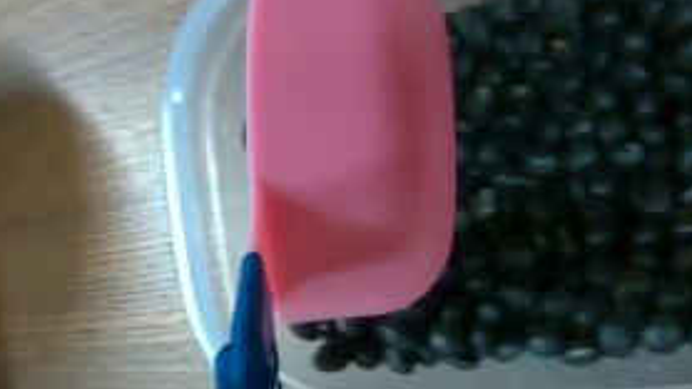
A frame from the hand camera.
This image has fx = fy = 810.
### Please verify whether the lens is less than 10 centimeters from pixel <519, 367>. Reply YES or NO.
NO.

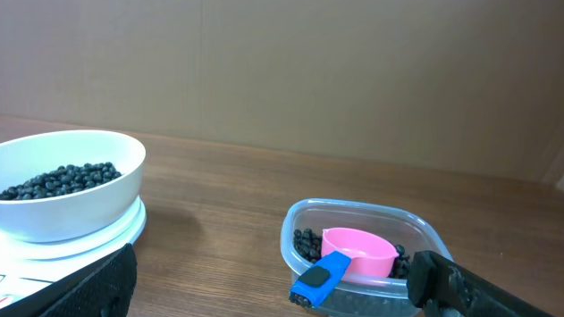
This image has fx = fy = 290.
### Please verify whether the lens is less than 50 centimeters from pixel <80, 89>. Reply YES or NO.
NO.

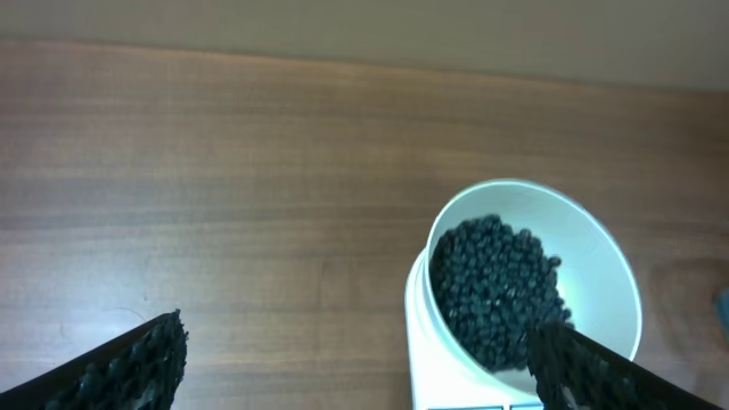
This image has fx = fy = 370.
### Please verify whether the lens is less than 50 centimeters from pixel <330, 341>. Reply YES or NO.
YES.

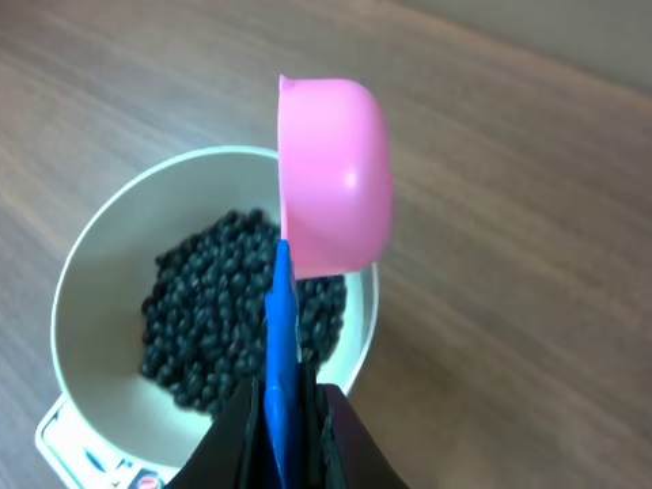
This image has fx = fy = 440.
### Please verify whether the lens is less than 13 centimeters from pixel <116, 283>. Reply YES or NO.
NO.

